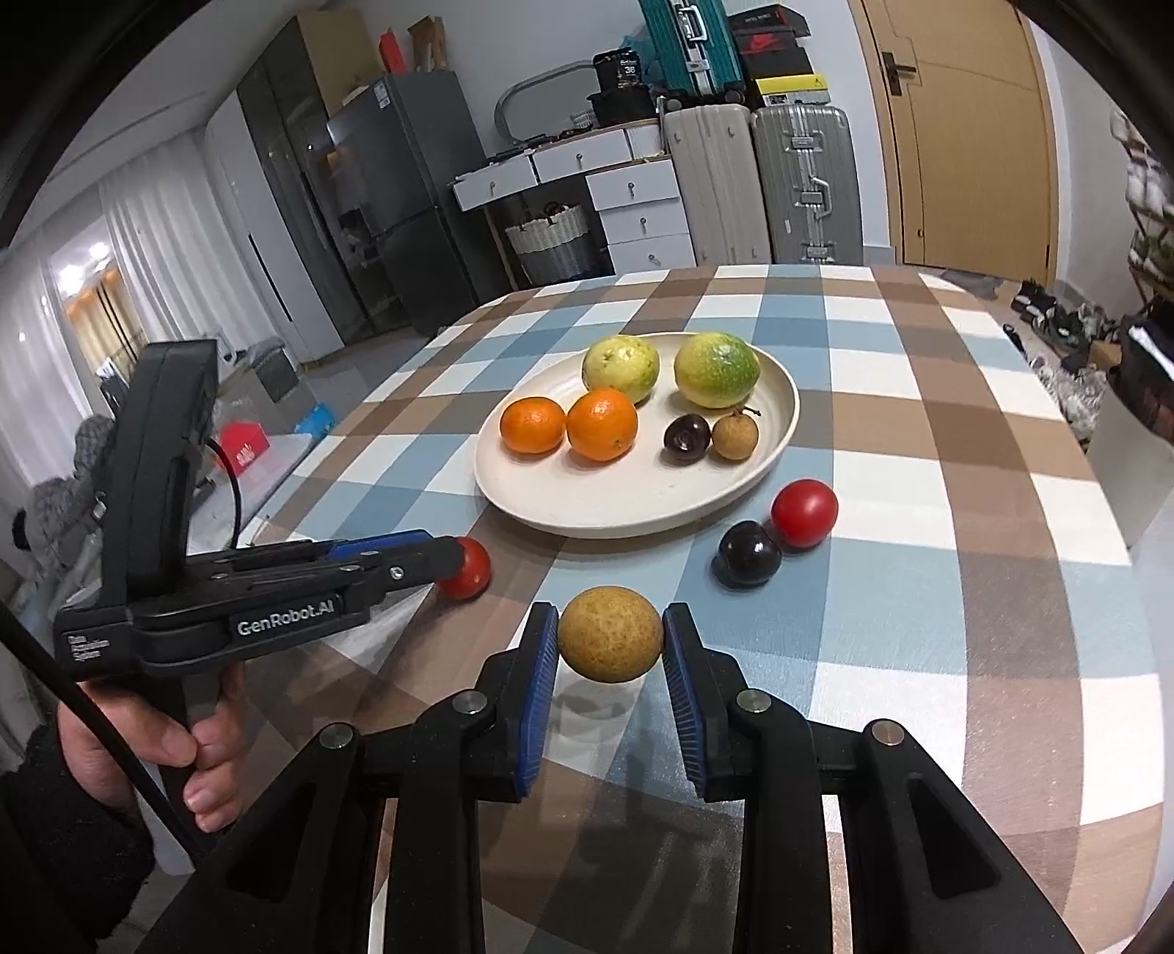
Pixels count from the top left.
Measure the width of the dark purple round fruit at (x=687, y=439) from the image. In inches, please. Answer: Approximately 1.0in.
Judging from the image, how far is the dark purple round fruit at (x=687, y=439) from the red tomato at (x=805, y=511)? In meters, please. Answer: Approximately 0.080m.
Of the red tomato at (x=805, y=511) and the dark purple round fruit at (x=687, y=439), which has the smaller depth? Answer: The red tomato.
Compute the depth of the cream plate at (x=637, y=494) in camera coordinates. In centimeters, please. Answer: Approximately 24.2cm.
